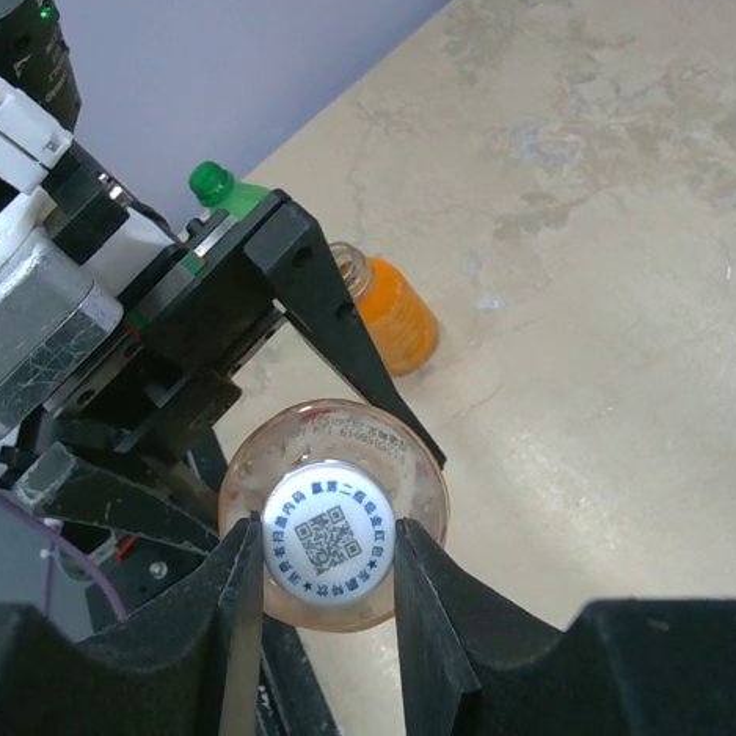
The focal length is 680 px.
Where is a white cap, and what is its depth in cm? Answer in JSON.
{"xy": [327, 517], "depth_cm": 13.2}
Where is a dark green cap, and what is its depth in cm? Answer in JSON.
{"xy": [211, 178], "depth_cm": 48.9}
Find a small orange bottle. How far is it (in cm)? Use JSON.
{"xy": [396, 313], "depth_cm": 47.0}
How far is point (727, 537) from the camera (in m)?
0.378
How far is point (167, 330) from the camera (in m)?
0.204
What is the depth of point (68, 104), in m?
0.218
